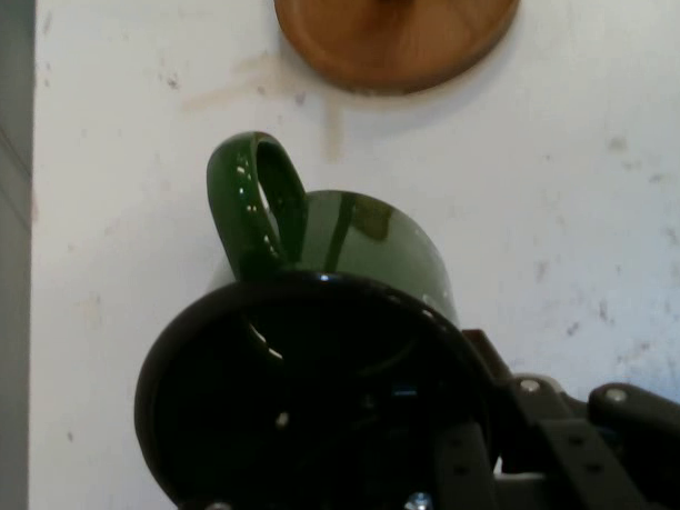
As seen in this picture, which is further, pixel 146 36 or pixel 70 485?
pixel 146 36

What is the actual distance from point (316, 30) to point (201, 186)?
0.116 meters

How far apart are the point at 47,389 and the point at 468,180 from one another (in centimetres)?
26.0

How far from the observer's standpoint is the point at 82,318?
391 mm

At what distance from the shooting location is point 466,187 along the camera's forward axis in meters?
0.359

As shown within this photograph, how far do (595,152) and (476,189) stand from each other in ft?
0.203

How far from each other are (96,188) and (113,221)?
0.030 m

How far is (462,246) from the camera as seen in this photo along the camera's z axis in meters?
0.347

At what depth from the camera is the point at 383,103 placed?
393mm

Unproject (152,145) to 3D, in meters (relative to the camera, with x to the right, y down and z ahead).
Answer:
(-0.119, -0.070, 0.428)

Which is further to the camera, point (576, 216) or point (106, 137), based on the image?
point (106, 137)

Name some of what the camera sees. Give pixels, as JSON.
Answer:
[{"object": "handle", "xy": [255, 197]}]

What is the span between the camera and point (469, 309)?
1.095 feet

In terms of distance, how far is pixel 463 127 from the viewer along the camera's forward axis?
373 mm

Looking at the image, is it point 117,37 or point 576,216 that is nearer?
point 576,216

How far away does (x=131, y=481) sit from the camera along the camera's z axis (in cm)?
34.8

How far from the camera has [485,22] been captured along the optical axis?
1.239 ft

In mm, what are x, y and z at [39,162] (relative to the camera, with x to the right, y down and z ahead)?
(-197, -61, 444)
